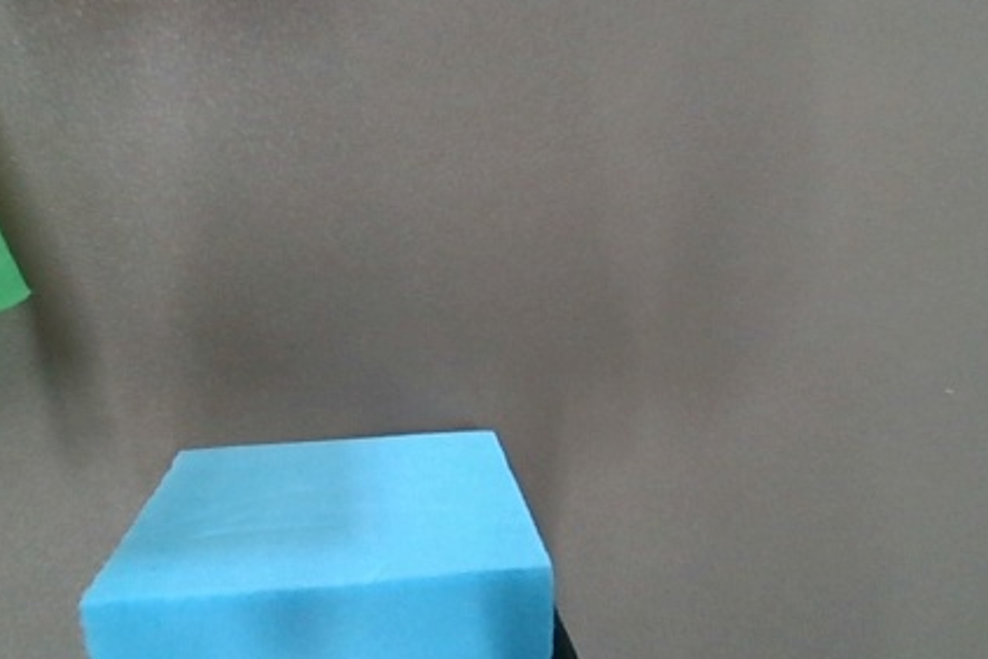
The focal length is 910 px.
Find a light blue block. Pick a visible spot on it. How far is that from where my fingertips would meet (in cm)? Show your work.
Where the fingertips would meet: pixel (345, 634), depth: about 16.4 cm
Light blue block: pixel (318, 618), depth: about 11.2 cm
Forward = object depth - fingertip depth = 11.2 - 16.4 = -5.2 cm
Right of the fingertips: about 0.0 cm
Down from the fingertips: about -2.1 cm
Total distance = sqrt(forward^2 + right^2 + down^2) = sqrt((-5.2)^2 + 0.0^2 + (-2.1)^2) = 5.6 cm
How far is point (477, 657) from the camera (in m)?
0.115
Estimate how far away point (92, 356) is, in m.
0.168
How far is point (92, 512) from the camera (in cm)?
17.3
